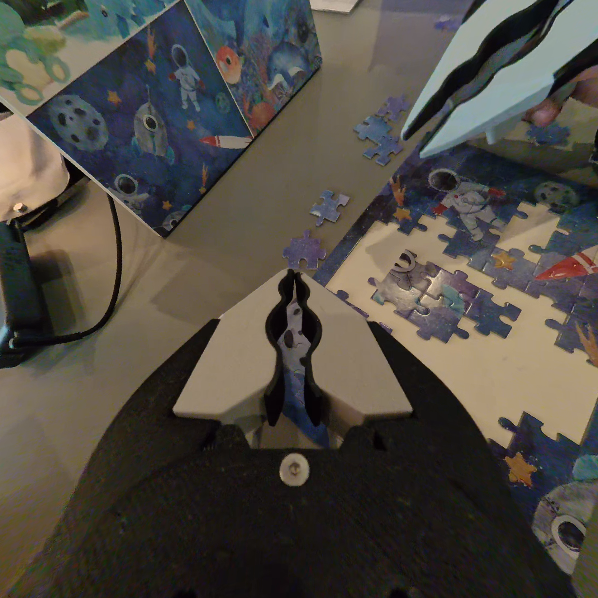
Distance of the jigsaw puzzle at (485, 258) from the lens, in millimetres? From where the picture was taken, the jigsaw puzzle at (485, 258) is about 203 millimetres away.
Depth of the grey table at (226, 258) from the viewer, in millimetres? The grey table at (226, 258) lies at roughly 228 millimetres from the camera.
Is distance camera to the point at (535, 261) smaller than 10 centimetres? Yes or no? no
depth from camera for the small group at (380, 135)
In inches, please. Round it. The distance between the lens and the small group at (380, 135) is 10 inches.
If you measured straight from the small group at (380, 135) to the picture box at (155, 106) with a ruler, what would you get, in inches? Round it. distance from the small group at (380, 135) to the picture box at (155, 106) is roughly 8 inches
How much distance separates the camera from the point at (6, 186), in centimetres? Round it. The depth of the point at (6, 186) is 27 centimetres.
